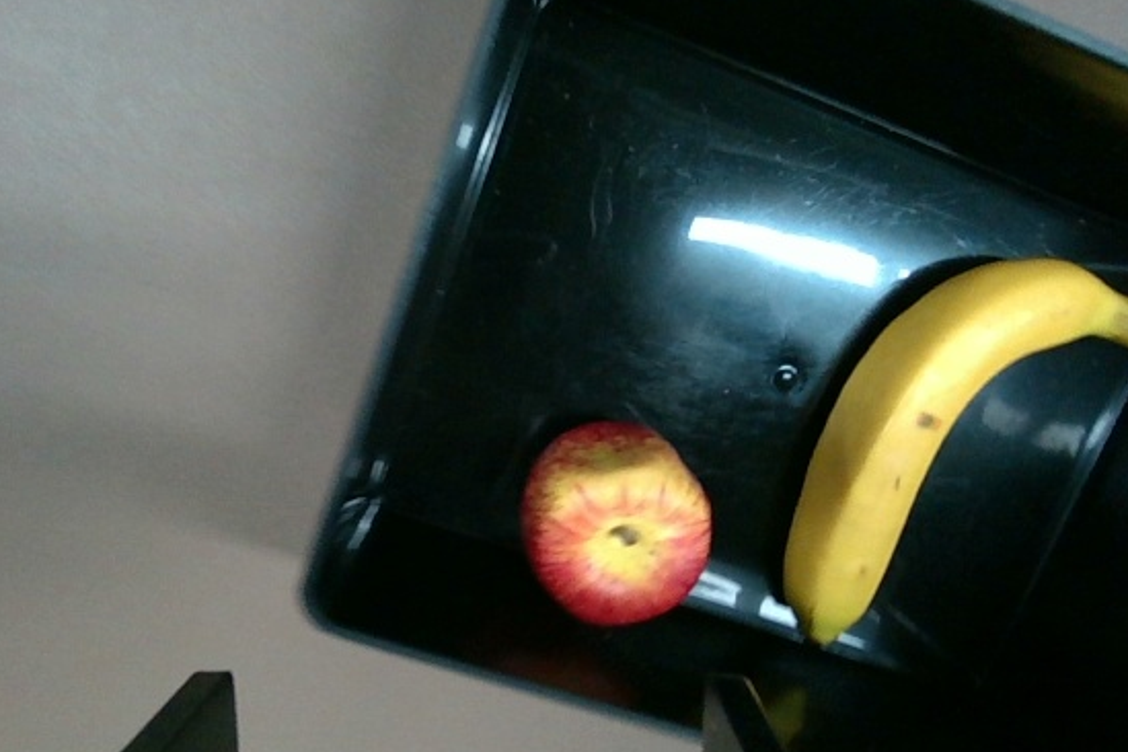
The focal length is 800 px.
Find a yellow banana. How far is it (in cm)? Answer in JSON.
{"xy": [995, 315], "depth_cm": 30.3}
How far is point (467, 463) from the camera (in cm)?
33.7
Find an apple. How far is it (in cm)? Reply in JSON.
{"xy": [617, 510], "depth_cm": 27.0}
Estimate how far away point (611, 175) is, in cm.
31.8
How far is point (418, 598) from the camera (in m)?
0.28
